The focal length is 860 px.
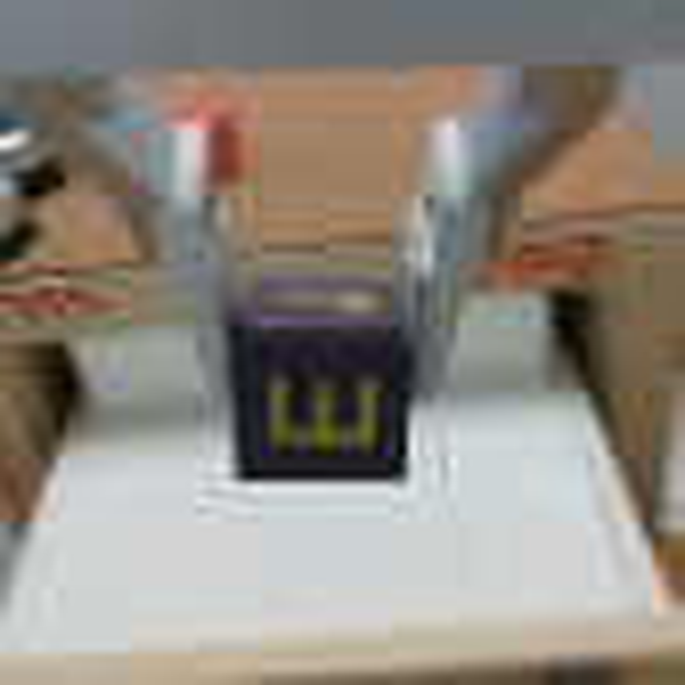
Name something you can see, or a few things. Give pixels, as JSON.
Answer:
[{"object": "purple cube", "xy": [330, 379]}]

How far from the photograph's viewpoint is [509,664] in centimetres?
27.7

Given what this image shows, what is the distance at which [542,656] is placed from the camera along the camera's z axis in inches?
10.89

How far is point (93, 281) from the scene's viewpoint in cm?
43.1

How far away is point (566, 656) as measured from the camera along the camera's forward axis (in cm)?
27.6
